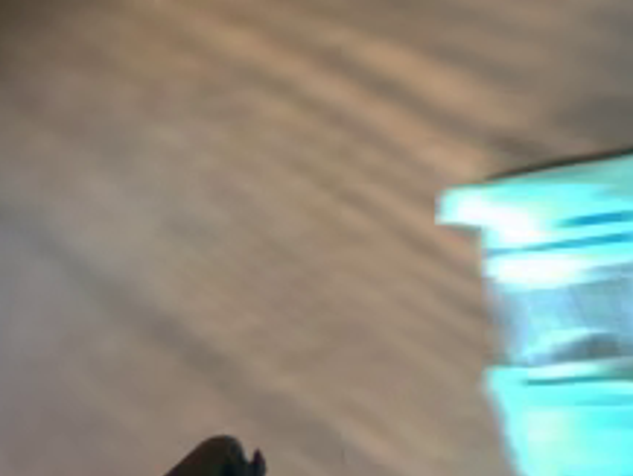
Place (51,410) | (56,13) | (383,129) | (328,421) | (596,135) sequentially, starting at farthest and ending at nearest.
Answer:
(51,410), (56,13), (328,421), (383,129), (596,135)

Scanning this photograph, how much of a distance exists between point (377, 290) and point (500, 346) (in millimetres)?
26

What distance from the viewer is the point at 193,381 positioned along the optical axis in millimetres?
210

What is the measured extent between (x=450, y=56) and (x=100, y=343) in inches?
4.58

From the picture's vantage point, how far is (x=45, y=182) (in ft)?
0.77

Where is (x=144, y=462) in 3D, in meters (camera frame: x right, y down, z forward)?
(-0.036, 0.049, 0.226)

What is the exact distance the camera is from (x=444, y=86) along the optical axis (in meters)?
0.15

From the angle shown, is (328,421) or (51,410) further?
(51,410)

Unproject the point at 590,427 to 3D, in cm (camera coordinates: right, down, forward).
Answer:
(4.2, 2.9, 14.4)

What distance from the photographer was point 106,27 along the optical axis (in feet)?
0.69

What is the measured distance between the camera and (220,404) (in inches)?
8.07

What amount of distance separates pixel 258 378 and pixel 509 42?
88 millimetres

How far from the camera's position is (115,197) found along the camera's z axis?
0.712 feet

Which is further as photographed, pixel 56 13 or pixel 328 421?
pixel 56 13

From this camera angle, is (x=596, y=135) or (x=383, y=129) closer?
(x=596, y=135)

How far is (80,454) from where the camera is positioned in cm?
24.3

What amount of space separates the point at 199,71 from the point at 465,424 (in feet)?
0.28

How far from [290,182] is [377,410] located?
1.75 inches

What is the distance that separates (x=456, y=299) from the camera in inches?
6.26

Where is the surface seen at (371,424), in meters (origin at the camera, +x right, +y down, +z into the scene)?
(0.011, 0.034, 0.177)

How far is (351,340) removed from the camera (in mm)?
177

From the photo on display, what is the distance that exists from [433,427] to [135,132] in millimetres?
90

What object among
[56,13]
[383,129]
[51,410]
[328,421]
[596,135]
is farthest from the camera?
[51,410]
